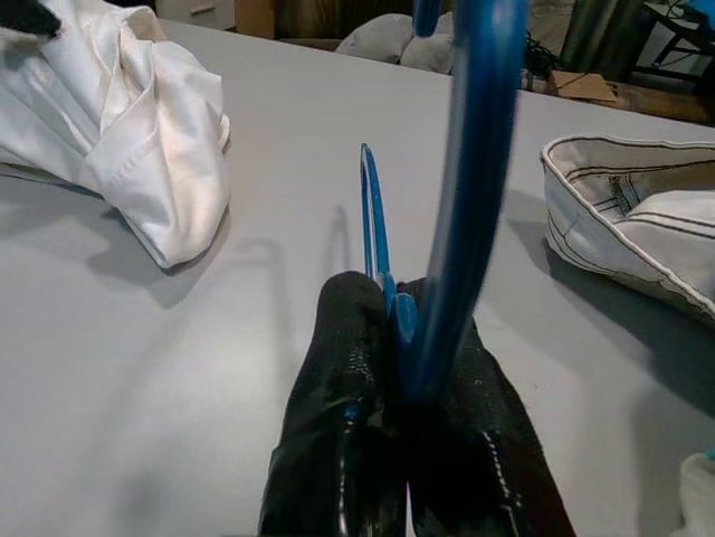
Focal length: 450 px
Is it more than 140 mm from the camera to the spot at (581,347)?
Yes.
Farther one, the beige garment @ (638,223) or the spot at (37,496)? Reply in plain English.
The beige garment @ (638,223).
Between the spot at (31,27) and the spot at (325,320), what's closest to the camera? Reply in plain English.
The spot at (325,320), I think.
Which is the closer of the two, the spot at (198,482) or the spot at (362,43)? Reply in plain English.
The spot at (198,482) sits closer.
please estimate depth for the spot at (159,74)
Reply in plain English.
Approximately 281 mm.
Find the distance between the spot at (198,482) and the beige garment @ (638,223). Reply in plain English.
247 mm or so.
